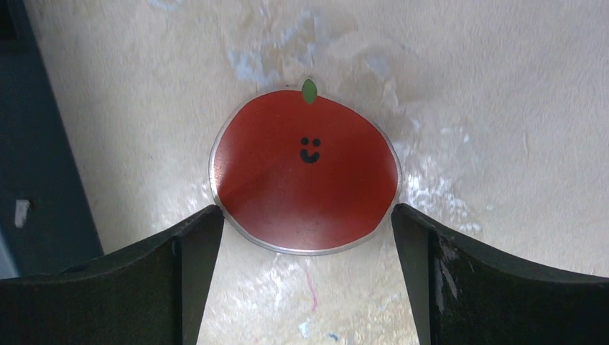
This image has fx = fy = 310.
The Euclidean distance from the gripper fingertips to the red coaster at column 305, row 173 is 2.2 cm.
